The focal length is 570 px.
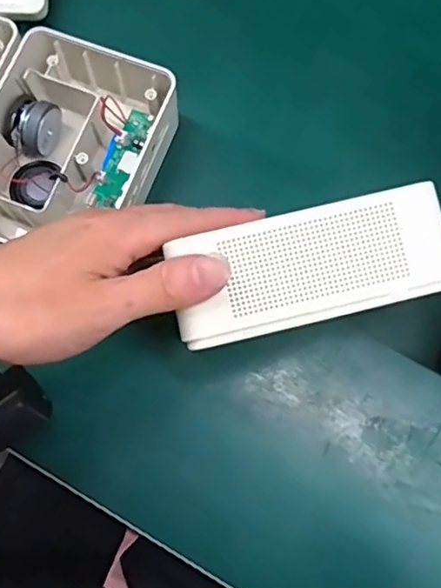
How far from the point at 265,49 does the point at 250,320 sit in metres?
0.260

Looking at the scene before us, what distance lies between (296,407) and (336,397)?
26mm

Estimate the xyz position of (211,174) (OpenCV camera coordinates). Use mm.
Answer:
(-6, -85, 407)

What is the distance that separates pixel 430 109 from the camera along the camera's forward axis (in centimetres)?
42.5

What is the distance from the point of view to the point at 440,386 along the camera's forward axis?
36.5 centimetres

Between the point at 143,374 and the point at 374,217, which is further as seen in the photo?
the point at 143,374

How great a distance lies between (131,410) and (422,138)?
28.4 centimetres

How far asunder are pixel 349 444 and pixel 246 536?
8.3cm

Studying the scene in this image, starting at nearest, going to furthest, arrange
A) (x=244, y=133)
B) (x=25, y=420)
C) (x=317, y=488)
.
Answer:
(x=25, y=420) < (x=317, y=488) < (x=244, y=133)

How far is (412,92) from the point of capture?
430 mm

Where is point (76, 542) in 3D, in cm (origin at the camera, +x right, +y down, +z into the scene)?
(-10.5, 18.1, 41.7)

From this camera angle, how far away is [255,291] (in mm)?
272

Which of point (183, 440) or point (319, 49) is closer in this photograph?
point (183, 440)

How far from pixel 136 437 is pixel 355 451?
0.136m

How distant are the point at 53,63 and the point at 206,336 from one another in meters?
0.229

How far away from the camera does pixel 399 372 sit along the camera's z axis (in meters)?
0.366

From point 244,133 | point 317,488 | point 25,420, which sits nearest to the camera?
point 25,420

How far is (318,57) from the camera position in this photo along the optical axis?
440 mm

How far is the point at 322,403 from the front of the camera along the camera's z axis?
14.22 inches

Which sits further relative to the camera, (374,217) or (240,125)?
(240,125)

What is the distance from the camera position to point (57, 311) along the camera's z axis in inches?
9.55

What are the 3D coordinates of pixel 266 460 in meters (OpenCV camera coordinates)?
(0.029, 0.104, 0.357)

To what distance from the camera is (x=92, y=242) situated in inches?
10.09
